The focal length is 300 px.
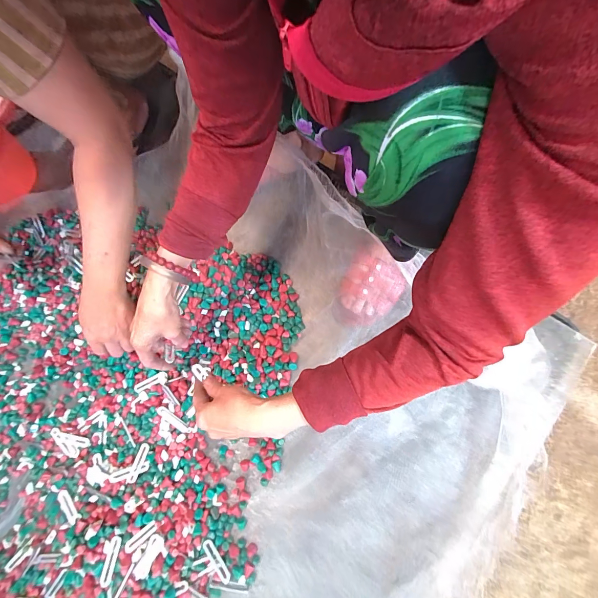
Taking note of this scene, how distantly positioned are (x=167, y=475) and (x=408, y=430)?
14.78 inches

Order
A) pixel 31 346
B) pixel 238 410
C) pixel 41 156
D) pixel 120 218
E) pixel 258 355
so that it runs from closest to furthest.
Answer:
pixel 238 410 → pixel 120 218 → pixel 258 355 → pixel 31 346 → pixel 41 156

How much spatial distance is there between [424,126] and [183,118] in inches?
21.67

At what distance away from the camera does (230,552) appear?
44.9cm

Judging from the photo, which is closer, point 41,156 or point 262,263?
point 262,263

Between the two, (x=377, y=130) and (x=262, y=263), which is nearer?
(x=377, y=130)

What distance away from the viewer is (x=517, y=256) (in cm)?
15.8

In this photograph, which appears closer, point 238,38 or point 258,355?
point 238,38

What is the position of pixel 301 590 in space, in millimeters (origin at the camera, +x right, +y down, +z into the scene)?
(4, 405, 424)

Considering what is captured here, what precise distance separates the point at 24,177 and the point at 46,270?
24.0 centimetres

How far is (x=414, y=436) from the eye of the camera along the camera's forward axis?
0.458 meters

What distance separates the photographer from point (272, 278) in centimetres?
54.3

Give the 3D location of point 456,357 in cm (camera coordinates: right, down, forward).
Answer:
(13.0, 4.8, 25.0)

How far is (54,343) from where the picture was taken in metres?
0.554

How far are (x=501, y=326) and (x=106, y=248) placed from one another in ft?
1.543

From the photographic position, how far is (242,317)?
524 mm

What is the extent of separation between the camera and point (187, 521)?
17.79 inches

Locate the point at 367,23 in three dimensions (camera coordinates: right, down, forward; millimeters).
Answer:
(24, -94, 104)

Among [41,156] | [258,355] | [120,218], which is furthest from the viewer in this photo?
[41,156]

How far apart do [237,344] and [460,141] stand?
43.4 centimetres

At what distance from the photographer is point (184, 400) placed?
1.683 feet

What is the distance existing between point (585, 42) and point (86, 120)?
460mm

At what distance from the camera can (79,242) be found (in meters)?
0.594
